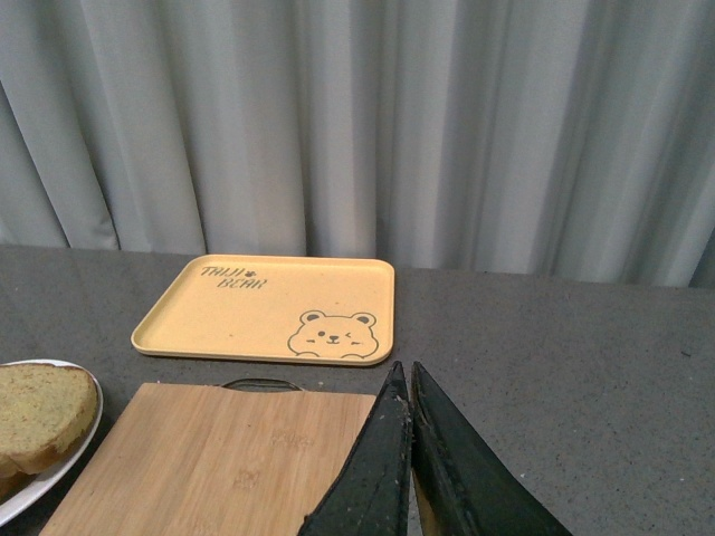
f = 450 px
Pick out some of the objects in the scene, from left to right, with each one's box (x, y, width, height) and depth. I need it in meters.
white plate: [0, 360, 103, 167], 0.325 m
bread slice: [0, 363, 98, 115], 0.361 m
gray curtain: [0, 0, 715, 287], 0.586 m
wooden cutting board: [41, 384, 333, 152], 0.374 m
yellow tray: [132, 255, 262, 111], 0.588 m

